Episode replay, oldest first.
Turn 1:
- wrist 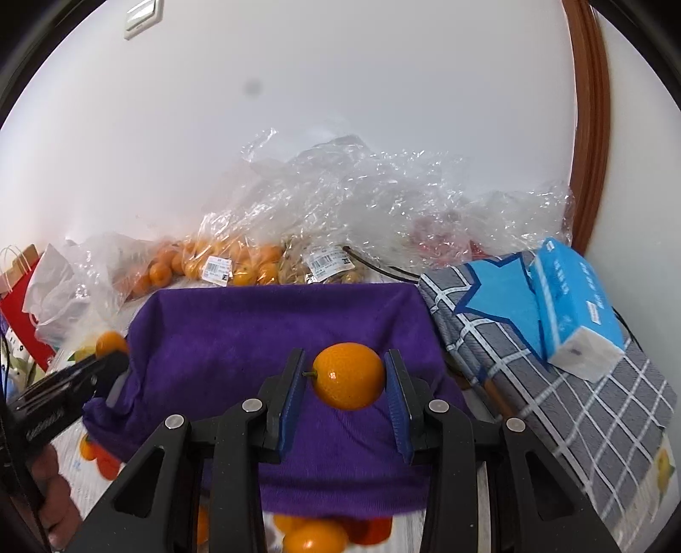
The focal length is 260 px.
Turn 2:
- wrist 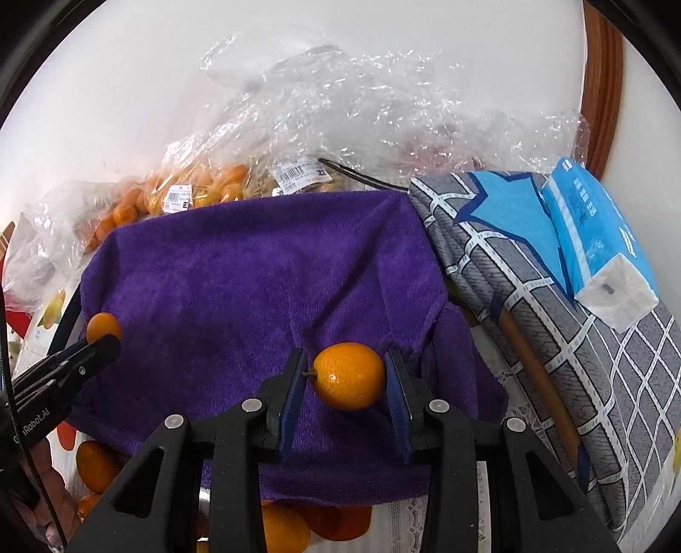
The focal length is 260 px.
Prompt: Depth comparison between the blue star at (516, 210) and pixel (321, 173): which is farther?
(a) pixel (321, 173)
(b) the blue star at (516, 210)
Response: a

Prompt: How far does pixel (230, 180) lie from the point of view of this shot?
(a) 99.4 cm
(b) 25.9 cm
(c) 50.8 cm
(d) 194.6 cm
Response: b

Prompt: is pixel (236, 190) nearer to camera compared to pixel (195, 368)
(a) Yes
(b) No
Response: b

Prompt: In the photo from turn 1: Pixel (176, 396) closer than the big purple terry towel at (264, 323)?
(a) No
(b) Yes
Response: b

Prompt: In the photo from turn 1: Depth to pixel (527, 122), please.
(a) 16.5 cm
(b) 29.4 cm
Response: b

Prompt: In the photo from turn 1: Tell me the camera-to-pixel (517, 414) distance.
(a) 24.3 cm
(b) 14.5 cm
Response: b

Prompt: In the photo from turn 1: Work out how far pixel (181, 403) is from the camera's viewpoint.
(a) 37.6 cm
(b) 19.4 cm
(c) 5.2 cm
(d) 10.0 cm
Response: b

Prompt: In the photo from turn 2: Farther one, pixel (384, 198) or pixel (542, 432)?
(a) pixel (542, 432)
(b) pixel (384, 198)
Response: b

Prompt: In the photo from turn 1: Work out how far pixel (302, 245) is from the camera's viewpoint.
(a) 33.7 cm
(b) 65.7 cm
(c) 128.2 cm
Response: a

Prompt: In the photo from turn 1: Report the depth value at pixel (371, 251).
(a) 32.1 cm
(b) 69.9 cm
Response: a

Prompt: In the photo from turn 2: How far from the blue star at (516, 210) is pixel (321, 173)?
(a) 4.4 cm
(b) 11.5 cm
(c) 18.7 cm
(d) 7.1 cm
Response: c

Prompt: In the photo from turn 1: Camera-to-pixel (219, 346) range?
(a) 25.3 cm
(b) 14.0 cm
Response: a

